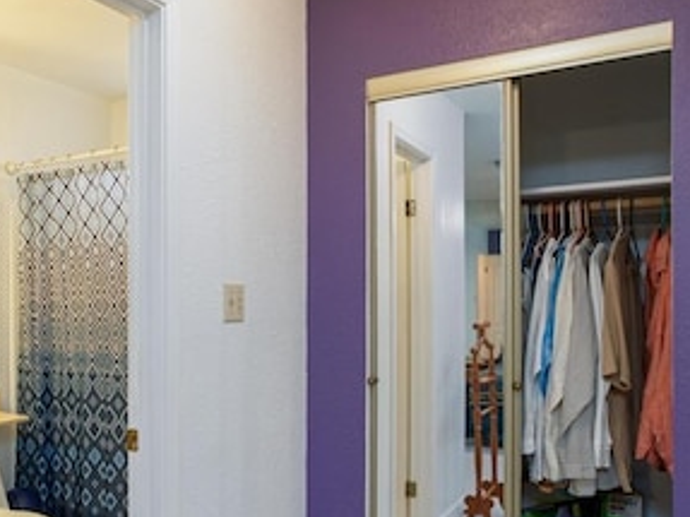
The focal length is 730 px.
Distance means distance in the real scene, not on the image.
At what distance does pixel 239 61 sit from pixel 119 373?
4.68ft

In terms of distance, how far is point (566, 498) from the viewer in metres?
2.61

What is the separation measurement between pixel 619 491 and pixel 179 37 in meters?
2.02

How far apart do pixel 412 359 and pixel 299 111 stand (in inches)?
37.7

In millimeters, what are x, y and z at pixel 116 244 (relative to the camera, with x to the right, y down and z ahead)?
(-966, -65, 2951)

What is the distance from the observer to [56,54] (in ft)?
10.5

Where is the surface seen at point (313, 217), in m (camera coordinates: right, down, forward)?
(-0.13, -0.14, 2.66)

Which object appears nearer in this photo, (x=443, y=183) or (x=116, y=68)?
(x=443, y=183)

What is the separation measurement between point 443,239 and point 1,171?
6.70ft

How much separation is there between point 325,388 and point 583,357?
0.82 m

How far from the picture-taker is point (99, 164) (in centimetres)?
301

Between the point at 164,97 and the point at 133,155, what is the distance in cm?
17

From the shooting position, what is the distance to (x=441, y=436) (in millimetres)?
2605

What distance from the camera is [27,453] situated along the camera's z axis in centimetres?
310

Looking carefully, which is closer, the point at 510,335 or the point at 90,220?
the point at 510,335

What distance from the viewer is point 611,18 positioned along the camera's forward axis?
2356 millimetres

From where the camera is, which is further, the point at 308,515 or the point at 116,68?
the point at 116,68

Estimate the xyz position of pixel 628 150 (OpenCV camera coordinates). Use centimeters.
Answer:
(82, -32, 248)

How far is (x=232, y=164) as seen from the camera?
219cm

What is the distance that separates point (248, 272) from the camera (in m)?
2.27

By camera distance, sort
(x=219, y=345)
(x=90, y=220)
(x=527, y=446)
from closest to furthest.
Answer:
(x=219, y=345), (x=527, y=446), (x=90, y=220)

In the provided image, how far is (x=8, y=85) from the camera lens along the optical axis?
331 centimetres

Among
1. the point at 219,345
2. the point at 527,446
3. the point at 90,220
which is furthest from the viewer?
the point at 90,220
